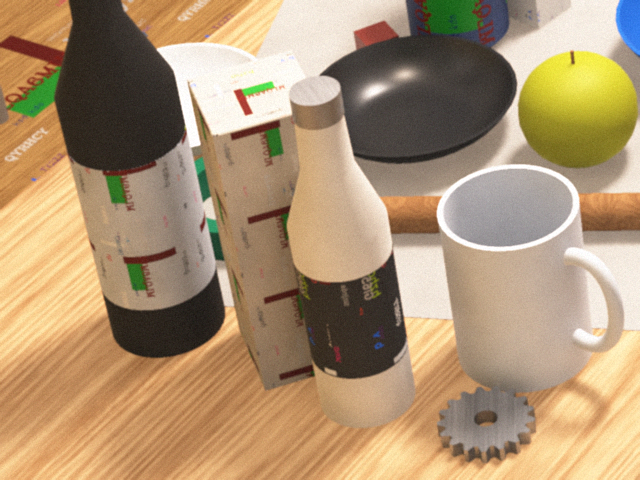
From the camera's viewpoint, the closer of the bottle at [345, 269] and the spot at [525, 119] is the bottle at [345, 269].
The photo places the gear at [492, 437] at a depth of 154 cm.
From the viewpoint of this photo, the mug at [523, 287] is 153 cm away.
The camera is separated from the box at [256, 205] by 154 cm.
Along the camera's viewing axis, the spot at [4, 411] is 164 cm out.
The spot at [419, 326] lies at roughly 165 cm from the camera.
